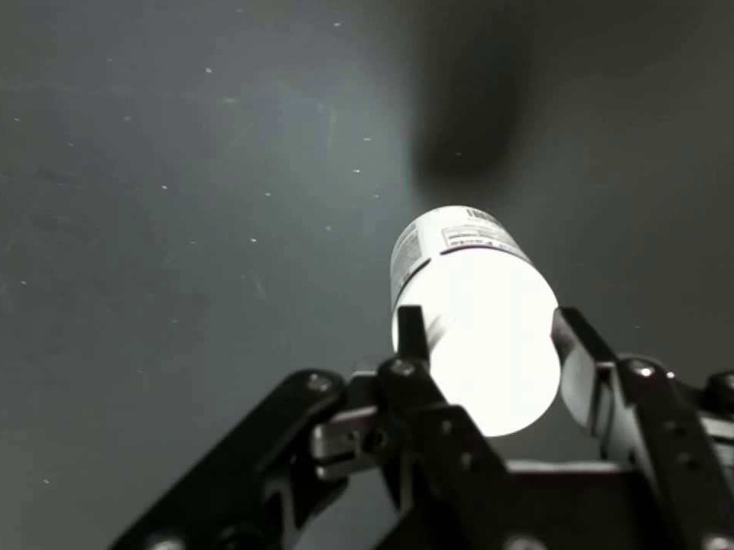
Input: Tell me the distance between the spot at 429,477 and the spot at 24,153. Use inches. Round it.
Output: They're about 13 in apart.
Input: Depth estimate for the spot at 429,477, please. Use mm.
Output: Estimated at 86 mm.
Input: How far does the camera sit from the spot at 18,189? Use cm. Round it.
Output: The spot at 18,189 sits about 33 cm away.
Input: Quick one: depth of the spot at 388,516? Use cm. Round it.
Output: About 45 cm from the camera.
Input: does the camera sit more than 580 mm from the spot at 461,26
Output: Nope
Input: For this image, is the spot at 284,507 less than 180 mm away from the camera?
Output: Yep
